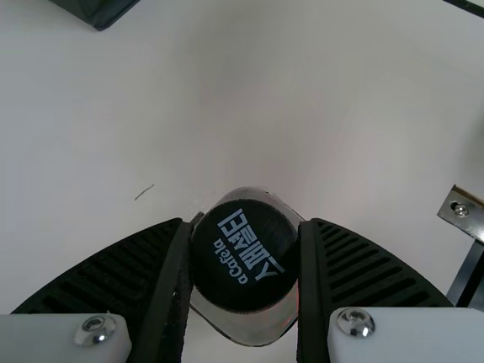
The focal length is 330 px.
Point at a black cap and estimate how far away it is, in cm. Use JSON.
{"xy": [244, 242], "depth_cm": 11.5}
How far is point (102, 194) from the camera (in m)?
0.318
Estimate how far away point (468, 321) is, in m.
0.067
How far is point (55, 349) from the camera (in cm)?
6.2
